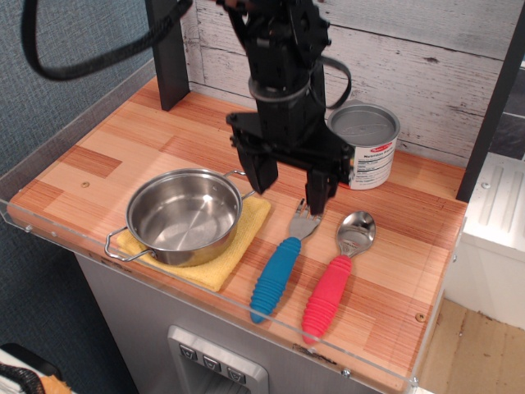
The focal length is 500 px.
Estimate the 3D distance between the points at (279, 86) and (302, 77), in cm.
1.8
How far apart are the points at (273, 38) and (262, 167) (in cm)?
12.3
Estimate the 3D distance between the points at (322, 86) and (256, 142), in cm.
6.6
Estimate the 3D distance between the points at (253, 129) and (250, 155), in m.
0.021
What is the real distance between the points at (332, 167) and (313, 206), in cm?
4.0
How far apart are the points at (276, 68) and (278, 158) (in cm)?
8.6
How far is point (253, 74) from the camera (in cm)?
31.3
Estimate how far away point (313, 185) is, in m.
0.355
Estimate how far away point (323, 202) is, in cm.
36.6
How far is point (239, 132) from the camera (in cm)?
38.3
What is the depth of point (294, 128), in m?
0.331
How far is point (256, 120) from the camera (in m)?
0.368
